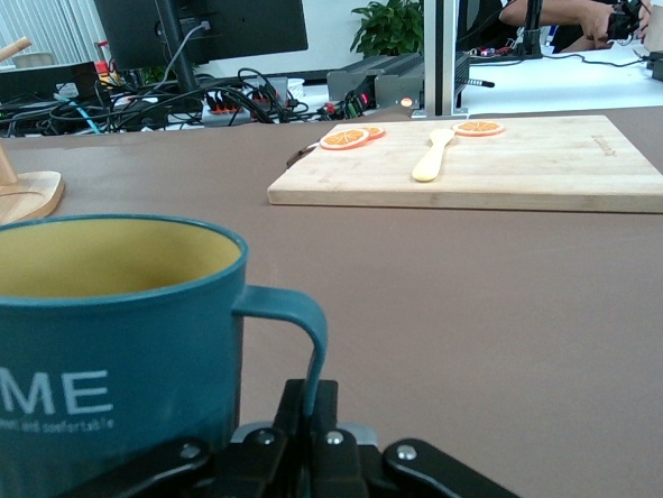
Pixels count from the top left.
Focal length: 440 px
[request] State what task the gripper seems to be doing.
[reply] The gripper seems to be grasping a mug by its handle.
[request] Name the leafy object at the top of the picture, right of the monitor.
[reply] A green plant
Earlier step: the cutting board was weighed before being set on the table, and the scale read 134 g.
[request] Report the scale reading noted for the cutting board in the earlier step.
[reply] The scale read 134 g.
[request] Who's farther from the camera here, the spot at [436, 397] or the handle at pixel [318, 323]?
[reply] the spot at [436, 397]
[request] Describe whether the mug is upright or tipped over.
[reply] The mug is standing upright.
